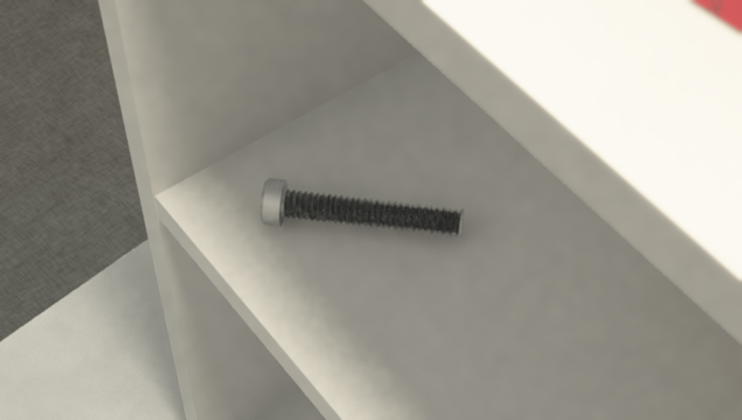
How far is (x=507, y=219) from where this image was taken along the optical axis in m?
0.418

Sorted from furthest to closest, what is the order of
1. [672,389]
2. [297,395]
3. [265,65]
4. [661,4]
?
[297,395]
[265,65]
[672,389]
[661,4]

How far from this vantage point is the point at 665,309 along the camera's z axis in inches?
15.61

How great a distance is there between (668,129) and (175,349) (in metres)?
0.347

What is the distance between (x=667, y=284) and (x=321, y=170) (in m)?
0.122

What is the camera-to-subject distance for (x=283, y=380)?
1.878 ft

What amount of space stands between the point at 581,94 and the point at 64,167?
158.6 cm

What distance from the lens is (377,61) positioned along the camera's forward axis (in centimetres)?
45.3

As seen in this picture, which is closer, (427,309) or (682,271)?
(682,271)

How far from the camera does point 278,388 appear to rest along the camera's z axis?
57.5 centimetres

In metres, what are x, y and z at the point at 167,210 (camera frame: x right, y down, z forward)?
(-0.068, 0.000, 0.418)

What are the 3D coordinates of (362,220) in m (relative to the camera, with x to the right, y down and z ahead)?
(-0.003, 0.003, 0.407)

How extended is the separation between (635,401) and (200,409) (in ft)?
0.747

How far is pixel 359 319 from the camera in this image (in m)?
0.392

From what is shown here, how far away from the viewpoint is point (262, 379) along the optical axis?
1.833ft

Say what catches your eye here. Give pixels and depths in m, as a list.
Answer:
- bolt (352, 210): 0.404 m

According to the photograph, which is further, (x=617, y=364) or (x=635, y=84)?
(x=617, y=364)

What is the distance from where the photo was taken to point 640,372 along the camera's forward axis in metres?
0.382
